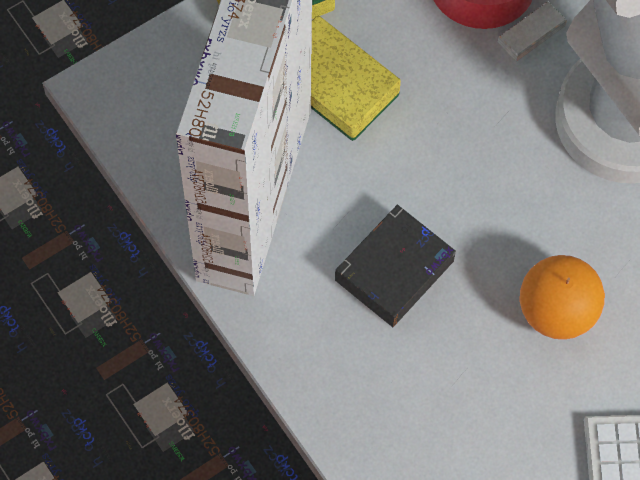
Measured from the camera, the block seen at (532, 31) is 1.9 m away.
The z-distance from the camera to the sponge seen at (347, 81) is 1.8 m.
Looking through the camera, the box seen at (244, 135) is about 1.5 m away.
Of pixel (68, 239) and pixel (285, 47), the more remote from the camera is pixel (68, 239).
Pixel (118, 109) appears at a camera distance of 1.9 m.
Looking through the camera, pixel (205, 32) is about 1.9 m away.
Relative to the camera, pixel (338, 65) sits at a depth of 1.8 m.
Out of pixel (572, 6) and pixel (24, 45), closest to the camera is pixel (572, 6).
